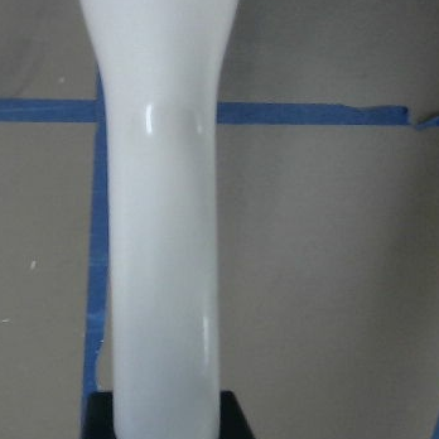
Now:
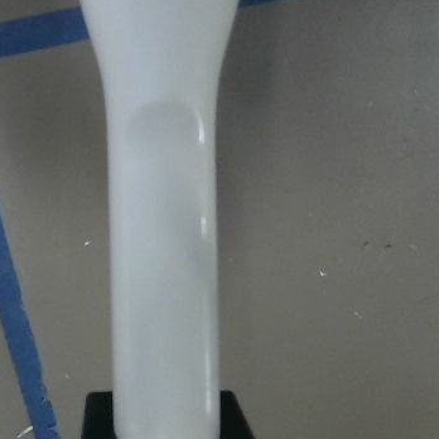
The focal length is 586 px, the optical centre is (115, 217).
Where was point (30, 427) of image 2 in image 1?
out of view
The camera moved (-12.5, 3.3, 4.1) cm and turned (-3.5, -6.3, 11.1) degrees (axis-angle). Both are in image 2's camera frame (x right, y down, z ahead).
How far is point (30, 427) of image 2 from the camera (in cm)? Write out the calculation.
Match in image 1: out of view, so can't triangulate
Estimated depth ≈ 23.3 cm
